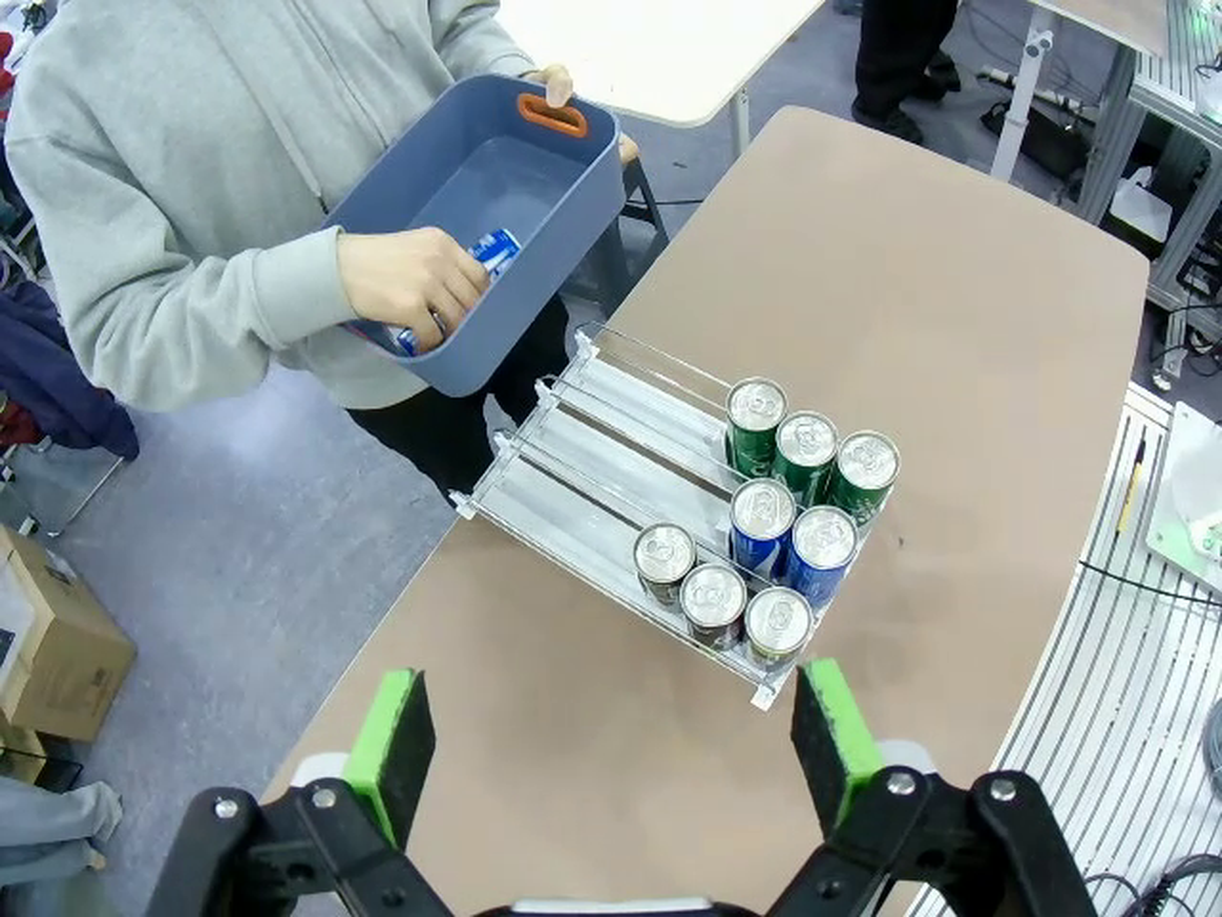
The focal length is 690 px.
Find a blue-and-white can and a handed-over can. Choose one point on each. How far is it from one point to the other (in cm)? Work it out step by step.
Blue-and-white can: pixel (760, 507), depth ~ 52.9 cm
Handed-over can: pixel (867, 459), depth ~ 53.0 cm
Offset across the image ~ 9.8 cm
Depth offset = 53.0 - 52.9 = 0.1 cm
Distance = sqrt(offset across the image**2 + depth offset**2) = sqrt(9.8**2 + 0.1**2) = 9.8 cm
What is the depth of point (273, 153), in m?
0.498
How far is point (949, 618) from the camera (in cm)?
59.6
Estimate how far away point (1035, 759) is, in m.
0.627
